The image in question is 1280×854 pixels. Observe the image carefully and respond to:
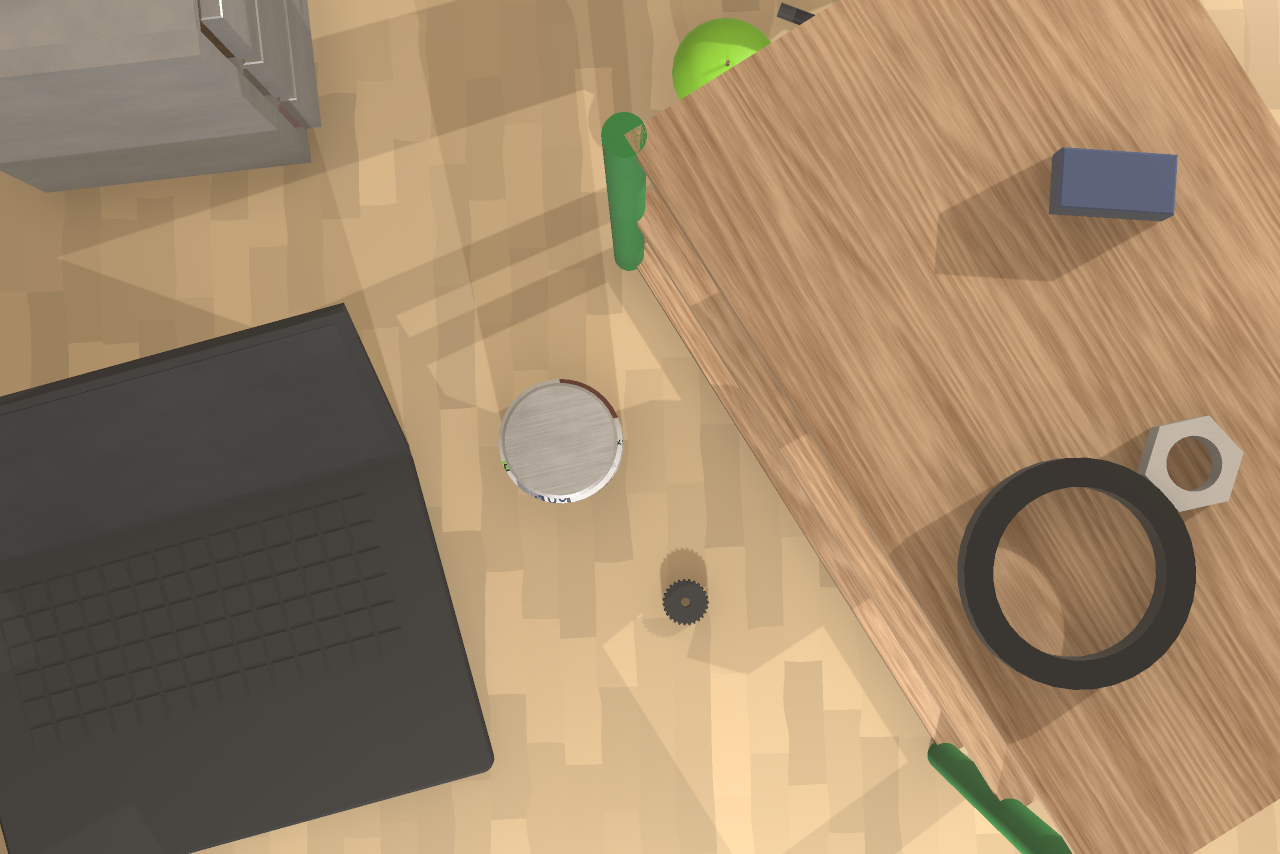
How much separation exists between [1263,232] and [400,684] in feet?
2.621

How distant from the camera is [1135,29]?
1154mm

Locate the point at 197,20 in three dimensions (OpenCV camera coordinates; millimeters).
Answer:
(-230, -211, 1337)

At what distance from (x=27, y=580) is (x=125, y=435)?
179 mm

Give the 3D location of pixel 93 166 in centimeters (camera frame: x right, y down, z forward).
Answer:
(-35.7, -17.0, 168.1)

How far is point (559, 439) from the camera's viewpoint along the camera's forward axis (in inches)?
64.64

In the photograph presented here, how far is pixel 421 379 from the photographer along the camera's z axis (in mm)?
1778

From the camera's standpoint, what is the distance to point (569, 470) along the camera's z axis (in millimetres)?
1641

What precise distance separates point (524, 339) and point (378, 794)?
1.076ft

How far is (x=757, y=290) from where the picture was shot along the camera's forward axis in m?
1.151

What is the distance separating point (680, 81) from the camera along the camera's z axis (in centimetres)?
173.1

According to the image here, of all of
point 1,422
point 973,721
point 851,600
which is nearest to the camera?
point 973,721

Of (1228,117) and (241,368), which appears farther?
(241,368)

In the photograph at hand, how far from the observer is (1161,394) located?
1.150 meters

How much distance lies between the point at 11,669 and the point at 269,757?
18.7 centimetres

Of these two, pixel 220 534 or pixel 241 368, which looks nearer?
pixel 241 368

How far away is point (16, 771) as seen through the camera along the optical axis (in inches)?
69.31

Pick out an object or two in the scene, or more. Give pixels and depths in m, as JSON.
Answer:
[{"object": "nut", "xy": [1217, 449], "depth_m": 1.131}, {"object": "gear", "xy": [685, 611], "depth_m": 1.762}]
